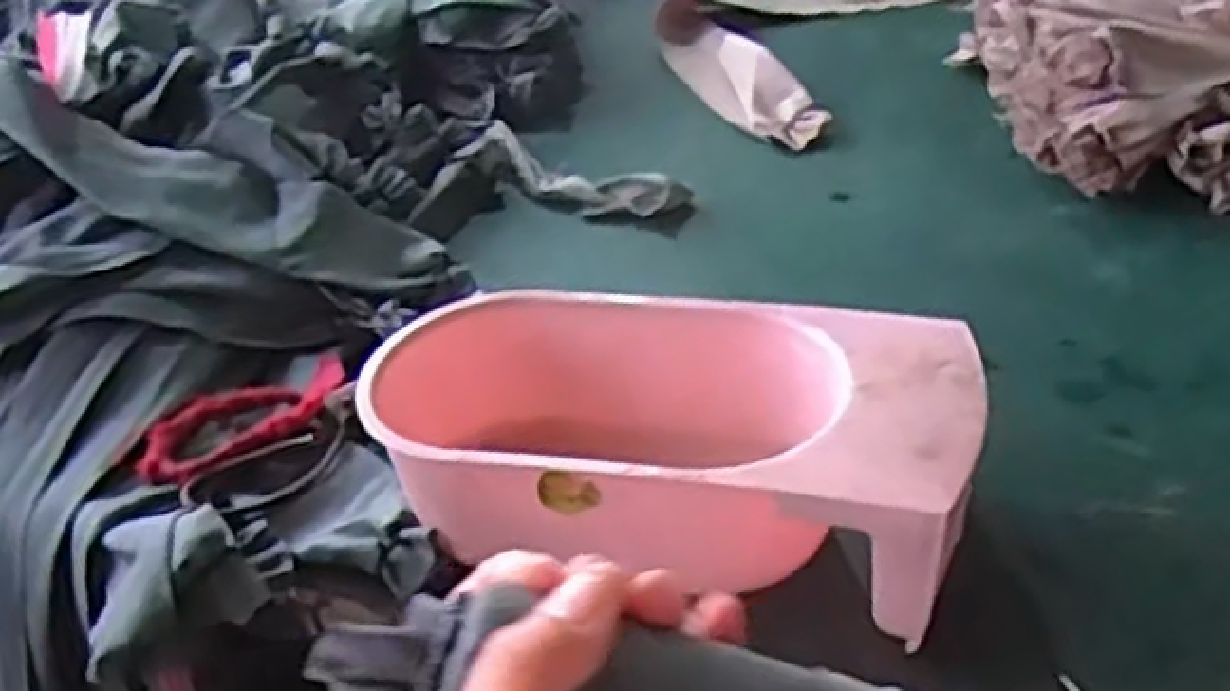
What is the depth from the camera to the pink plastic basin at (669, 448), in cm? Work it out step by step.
Opposite edges: (358, 377), (968, 503)
Actual size across the line of sight ≈ 30.6 cm
Size in pixels = sqrt((968 - 358)^2 + (503 - 377)^2) = 623 px
Focal length ≈ 1260 px
Distance from the camera = focal length * actual size / size in pixels = 1260 * 30.6 / 623 = 61.9 cm
